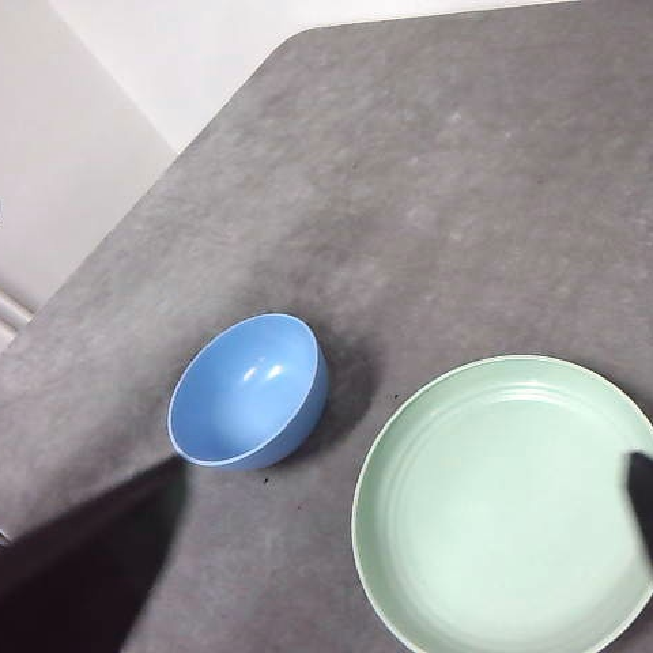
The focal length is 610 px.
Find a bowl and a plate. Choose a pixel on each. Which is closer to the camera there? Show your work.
Bowl: at (248, 389), depth ≈ 53.1 cm
Plate: at (505, 505), depth ≈ 38.8 cm
Comparison: 38.8 < 53.1
Answer: plate
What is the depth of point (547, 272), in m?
0.488
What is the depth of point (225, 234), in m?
0.708
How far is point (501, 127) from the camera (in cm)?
62.1
